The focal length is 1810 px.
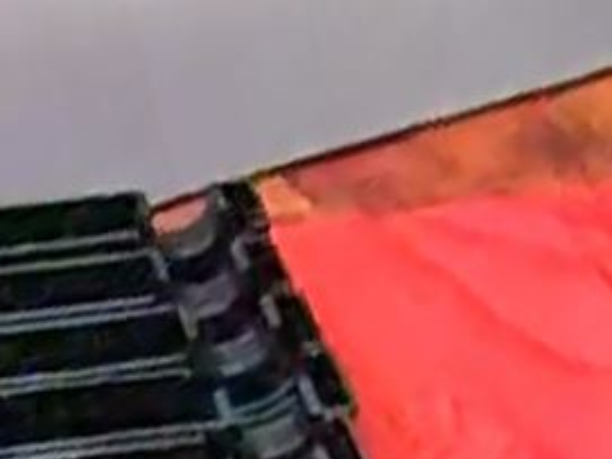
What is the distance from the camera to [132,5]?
2.738 feet

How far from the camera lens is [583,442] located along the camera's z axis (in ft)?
1.764

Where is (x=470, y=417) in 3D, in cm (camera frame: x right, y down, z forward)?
(4.8, 5.4, 53.8)

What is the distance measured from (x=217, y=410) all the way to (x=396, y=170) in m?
0.158

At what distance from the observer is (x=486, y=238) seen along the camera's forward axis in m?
0.601

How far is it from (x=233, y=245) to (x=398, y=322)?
2.17 inches

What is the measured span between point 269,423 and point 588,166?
19.2 cm

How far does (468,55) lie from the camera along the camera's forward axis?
902 millimetres

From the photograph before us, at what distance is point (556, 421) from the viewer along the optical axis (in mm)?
542

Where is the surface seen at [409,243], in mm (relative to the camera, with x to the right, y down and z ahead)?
(33, 4, 587)

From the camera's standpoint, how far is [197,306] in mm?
529

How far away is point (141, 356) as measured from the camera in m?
0.513

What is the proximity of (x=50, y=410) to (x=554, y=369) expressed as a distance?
157mm

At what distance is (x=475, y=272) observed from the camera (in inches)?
22.97

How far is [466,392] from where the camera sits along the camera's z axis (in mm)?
544

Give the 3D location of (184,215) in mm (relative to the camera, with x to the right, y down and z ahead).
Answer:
(-38, -4, 571)
